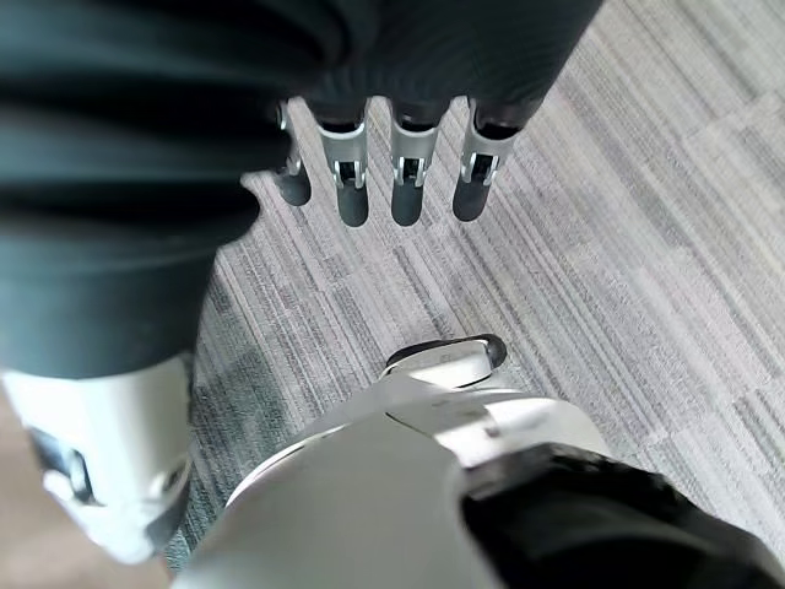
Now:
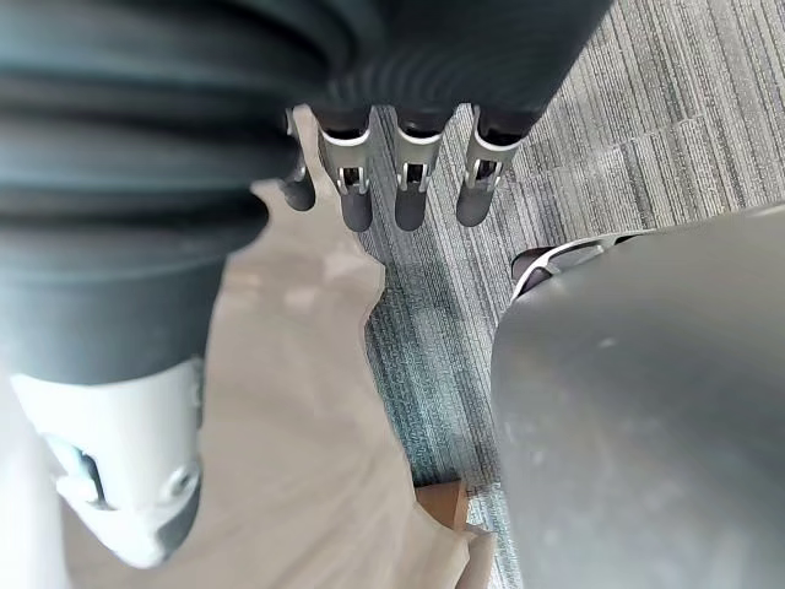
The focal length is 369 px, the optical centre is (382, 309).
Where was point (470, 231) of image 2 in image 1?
[292, 336]
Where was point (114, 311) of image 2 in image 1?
on the gripper
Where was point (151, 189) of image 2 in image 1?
on the gripper
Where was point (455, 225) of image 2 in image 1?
[278, 333]
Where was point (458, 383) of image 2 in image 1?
hidden
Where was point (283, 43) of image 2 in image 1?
on the gripper
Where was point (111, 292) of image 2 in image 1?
on the gripper
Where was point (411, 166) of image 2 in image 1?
on the gripper
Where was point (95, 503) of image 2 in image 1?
on the gripper
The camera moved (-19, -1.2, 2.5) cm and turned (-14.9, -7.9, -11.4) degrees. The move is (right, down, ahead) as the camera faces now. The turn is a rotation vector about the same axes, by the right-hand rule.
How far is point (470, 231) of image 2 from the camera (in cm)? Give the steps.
In image 1: (292, 336)
Lens distortion: small
Without the rotation = (292, 336) rotated by (14.9, 7.9, 11.4) degrees = (349, 227)
Shift in x = 349 - 470 = -121 px
Pixels from centre = 349 - 382 = -33 px
Depth = (focal length * move right - pixels from centre * move ahead) / shift = (369 * (-19) - (-33) * 2.5) / (-121) = (-7011 - (-82.5)) / (-121) = -6928.5 / (-121) = 57.3 cm
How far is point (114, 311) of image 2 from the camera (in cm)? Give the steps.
In image 1: it moves with the camera, so can't triangulate
Depth ≈ 4.7 cm
